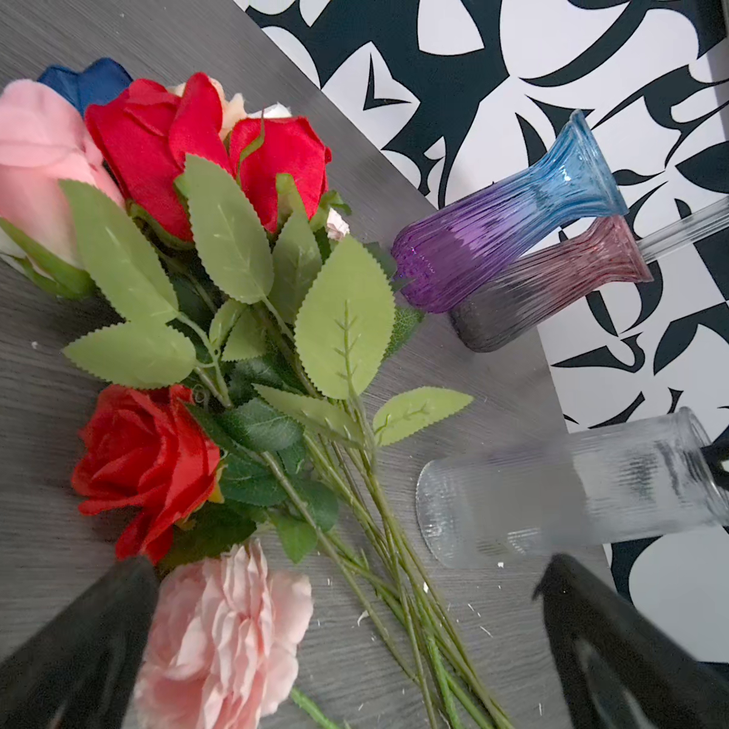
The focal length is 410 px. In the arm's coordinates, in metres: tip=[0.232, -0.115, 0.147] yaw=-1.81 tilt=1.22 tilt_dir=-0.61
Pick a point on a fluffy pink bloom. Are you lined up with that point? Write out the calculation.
Fluffy pink bloom: at (232, 616)
Going straight down, the gripper lands at: (112, 614)
Gap right in the picture ≈ 0.026 m
Gap up in the picture ≈ -0.002 m
Picture right, in the arm's axes = (cos(yaw), sin(yaw)) = (cos(-1.81), sin(-1.81)) = (-0.237, -0.972)
Picture up, in the arm's axes = (-sin(yaw), cos(yaw)) = (0.972, -0.237)
Move = gap right × picture right + gap up × picture up = 0.026 × (-0.237, -0.972) + (-0.002) × (0.972, -0.237) = (-0.008, -0.025) m
Goal = tip + move = (0.232, -0.115) + (-0.008, -0.025) = (0.224, -0.140) m
Length of the move = √((-0.008)² + (-0.025)²) = 0.026 m
Lined up (within 0.02 m)? 0.026 ≥ 0.02, so no
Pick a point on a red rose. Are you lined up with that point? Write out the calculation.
Red rose: at (147, 464)
Going straight down, the gripper lands at: (112, 614)
Gap right in the picture ≈ -0.019 m (measured in the arm's xy plane; from this camera angle, the point appears right of the landing spot)
Gap up in the picture ≈ 0.044 m
Picture right, in the arm's axes = (cos(yaw), sin(yaw)) = (cos(-1.81), sin(-1.81)) = (-0.237, -0.972)
Picture up, in the arm's axes = (-sin(yaw), cos(yaw)) = (0.972, -0.237)
Move = gap right × picture right + gap up × picture up = -0.019 × (-0.237, -0.972) + 0.044 × (0.972, -0.237) = (0.047, 0.008) m
Goal = tip + move = (0.232, -0.115) + (0.047, 0.008) = (0.279, -0.107) m
Length of the move = √(0.047² + 0.008²) = 0.048 m
Lined up (within 0.02 m)? 0.048 ≥ 0.02, so no
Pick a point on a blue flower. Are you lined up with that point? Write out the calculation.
Blue flower: at (91, 87)
Going straight down, the gripper lands at: (112, 614)
Gap right in the picture ≈ -0.088 m
Gap up in the picture ≈ 0.155 m
Picture right, in the arm's axes = (cos(yaw), sin(yaw)) = (cos(-1.81), sin(-1.81)) = (-0.237, -0.972)
Picture up, in the arm's axes = (-sin(yaw), cos(yaw)) = (0.972, -0.237)
Move = gap right × picture right + gap up × picture up = -0.088 × (-0.237, -0.972) + 0.155 × (0.972, -0.237) = (0.172, 0.049) m
Goal = tip + move = (0.232, -0.115) + (0.172, 0.049) = (0.404, -0.066) m
Length of the move = √(0.172² + 0.049²) = 0.179 m
Lined up (within 0.02 m)? 0.179 ≥ 0.02, so no
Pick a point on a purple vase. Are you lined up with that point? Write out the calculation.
Purple vase: at (451, 251)
Going straight down, the gripper lands at: (112, 614)
Gap right in the picture ≈ 0.227 m
Gap up in the picture ≈ 0.315 m
Picture right, in the arm's axes = (cos(yaw), sin(yaw)) = (cos(-1.81), sin(-1.81)) = (-0.237, -0.972)
Picture up, in the arm's axes = (-sin(yaw), cos(yaw)) = (0.972, -0.237)
Move = gap right × picture right + gap up × picture up = 0.227 × (-0.237, -0.972) + 0.315 × (0.972, -0.237) = (0.252, -0.295) m
Goal = tip + move = (0.232, -0.115) + (0.252, -0.295) = (0.484, -0.410) m
Length of the move = √(0.252² + (-0.295)²) = 0.388 m
Lined up (within 0.02 m)? 0.388 ≥ 0.02, so no
